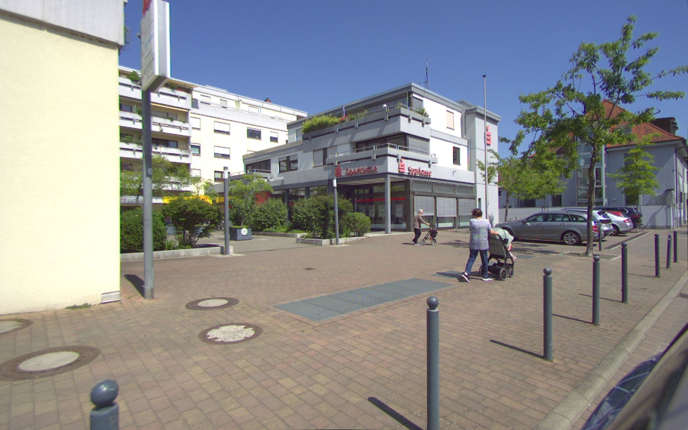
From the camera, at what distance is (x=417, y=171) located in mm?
22514

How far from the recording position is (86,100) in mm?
5346

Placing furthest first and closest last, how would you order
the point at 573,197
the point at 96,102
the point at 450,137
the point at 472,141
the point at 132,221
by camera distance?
the point at 573,197
the point at 472,141
the point at 450,137
the point at 132,221
the point at 96,102

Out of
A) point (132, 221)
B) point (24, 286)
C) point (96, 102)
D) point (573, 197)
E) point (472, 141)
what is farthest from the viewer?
point (573, 197)

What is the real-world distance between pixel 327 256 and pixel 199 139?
32.2 metres

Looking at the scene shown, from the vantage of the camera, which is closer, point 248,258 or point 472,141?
point 248,258

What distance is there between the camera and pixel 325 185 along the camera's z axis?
25.6 metres

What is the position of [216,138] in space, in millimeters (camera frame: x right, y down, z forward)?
(-13755, -7777, 39931)

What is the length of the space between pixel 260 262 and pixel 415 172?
14.7 meters

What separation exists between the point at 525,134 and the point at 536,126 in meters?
1.07

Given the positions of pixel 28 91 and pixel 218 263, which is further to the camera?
pixel 218 263

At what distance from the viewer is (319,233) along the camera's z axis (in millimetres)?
17182

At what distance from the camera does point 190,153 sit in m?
36.2

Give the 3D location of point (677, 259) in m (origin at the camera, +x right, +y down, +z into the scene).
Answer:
(10.10, 1.41, 10.62)

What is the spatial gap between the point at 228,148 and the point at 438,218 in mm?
26495

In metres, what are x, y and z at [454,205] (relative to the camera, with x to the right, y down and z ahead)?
(8.39, -0.42, 25.92)

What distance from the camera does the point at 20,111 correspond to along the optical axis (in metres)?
4.80

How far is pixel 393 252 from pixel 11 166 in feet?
32.9

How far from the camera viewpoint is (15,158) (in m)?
4.78

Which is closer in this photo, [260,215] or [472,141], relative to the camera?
[260,215]

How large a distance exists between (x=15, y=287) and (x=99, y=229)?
119cm

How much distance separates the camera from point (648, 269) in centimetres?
918

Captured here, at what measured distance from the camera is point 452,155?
88.5 ft
